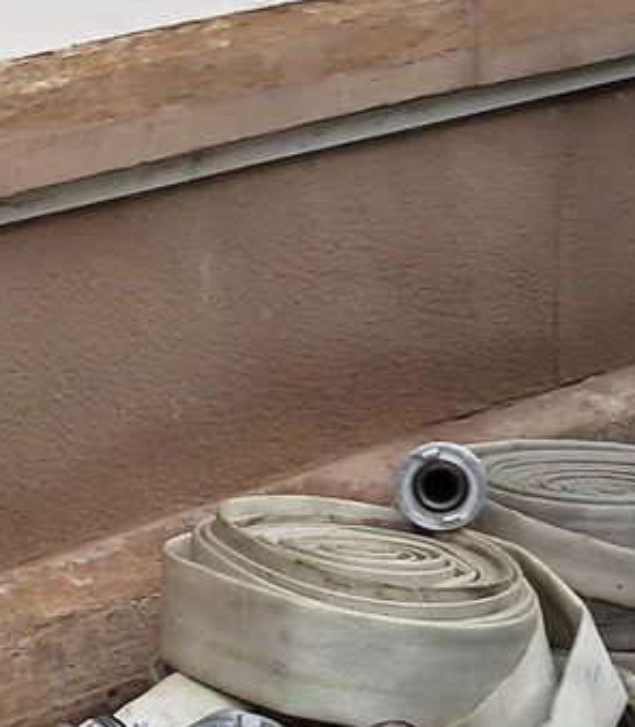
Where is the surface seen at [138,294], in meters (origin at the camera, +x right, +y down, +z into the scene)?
(-0.32, -0.12, 4.81)

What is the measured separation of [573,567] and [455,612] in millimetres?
475

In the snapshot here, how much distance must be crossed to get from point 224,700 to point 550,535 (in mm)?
748

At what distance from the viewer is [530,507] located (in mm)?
4827

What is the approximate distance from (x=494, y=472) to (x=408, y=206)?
60cm

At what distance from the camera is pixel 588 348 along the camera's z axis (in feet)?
18.8

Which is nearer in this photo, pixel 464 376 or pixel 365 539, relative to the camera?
pixel 365 539

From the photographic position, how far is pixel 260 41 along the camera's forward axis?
16.0ft

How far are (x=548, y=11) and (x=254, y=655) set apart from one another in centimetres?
177

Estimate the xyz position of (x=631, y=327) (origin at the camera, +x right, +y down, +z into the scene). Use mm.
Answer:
(682, -79, 5824)

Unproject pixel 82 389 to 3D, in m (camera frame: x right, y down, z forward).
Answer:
(-0.41, 0.05, 4.75)

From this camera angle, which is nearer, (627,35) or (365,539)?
(365,539)

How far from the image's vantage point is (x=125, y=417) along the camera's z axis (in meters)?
4.83

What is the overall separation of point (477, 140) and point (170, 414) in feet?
3.08

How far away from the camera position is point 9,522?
467cm

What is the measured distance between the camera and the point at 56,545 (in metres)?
4.76

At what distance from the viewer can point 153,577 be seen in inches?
188

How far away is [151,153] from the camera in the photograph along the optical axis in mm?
4712

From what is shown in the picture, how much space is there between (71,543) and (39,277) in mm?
491

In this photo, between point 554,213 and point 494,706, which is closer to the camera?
point 494,706

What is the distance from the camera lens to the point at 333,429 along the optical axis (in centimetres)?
521
